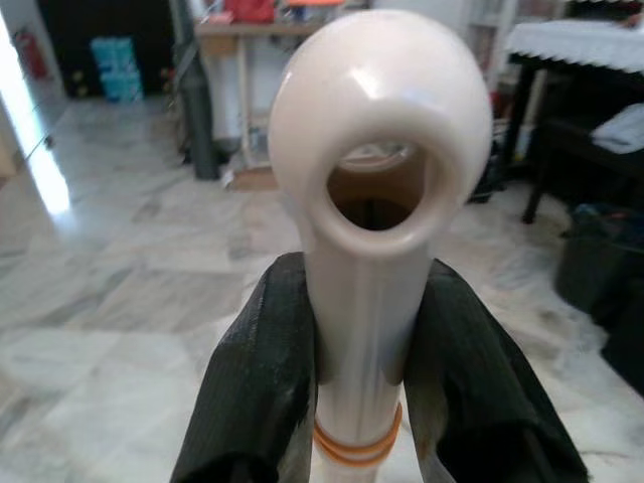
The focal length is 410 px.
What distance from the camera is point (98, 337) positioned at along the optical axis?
1058 mm

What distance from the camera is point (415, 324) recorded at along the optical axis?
8.1cm

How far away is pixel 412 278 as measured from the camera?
68 mm

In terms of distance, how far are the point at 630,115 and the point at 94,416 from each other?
64.92 inches

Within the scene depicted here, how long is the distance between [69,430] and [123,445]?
12.8 cm

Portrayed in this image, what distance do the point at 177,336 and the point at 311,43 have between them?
3.619 ft

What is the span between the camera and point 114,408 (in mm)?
897

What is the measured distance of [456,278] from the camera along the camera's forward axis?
8.8cm

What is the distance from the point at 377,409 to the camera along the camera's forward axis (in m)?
0.09

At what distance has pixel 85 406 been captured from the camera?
899 millimetres

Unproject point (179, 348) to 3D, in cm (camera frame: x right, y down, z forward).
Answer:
(-36.7, 27.4, 103.2)

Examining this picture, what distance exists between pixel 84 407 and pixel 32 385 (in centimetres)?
14.8

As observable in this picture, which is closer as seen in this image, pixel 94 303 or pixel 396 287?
pixel 396 287

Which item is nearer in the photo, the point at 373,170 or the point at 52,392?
the point at 373,170

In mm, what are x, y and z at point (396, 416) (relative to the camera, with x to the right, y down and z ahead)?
(19, 45, 104)

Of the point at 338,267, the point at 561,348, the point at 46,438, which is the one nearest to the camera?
the point at 338,267

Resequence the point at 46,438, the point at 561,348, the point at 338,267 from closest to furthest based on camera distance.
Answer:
the point at 338,267 → the point at 46,438 → the point at 561,348

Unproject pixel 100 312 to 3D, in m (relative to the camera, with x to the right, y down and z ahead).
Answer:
(-0.626, 0.200, 1.135)

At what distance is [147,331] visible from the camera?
3.541 feet

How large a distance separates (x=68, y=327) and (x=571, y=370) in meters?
1.30

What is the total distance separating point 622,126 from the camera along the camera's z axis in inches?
47.61

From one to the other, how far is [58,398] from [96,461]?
190mm
